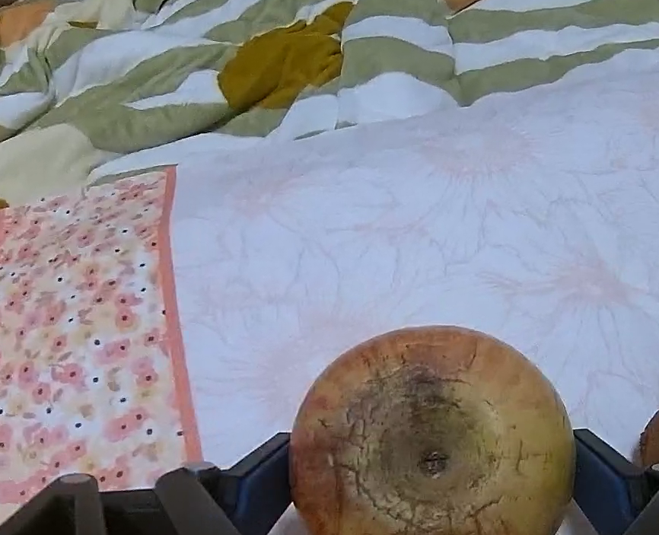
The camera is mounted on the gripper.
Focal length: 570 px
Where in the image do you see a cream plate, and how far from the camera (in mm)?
Not in this picture.
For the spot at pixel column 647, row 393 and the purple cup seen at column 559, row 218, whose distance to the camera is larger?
No purple cup in this image.
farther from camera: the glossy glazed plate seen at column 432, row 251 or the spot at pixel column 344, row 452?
Not in frame.
